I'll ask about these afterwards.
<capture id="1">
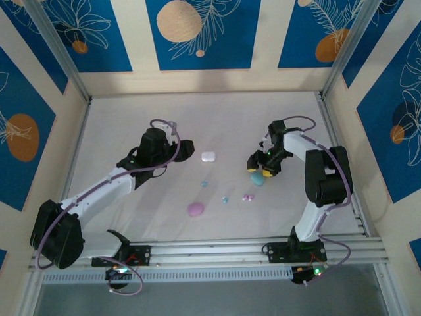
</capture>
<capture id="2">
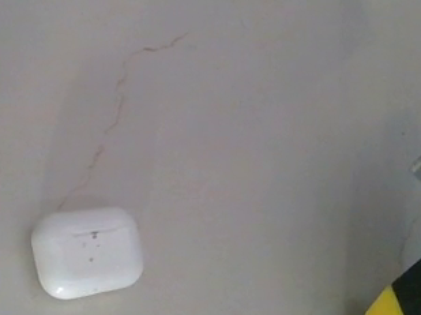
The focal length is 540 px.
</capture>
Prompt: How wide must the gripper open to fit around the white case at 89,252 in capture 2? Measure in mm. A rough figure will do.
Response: roughly 58 millimetres

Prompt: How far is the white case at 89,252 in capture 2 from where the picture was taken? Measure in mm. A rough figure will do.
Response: roughly 273 millimetres

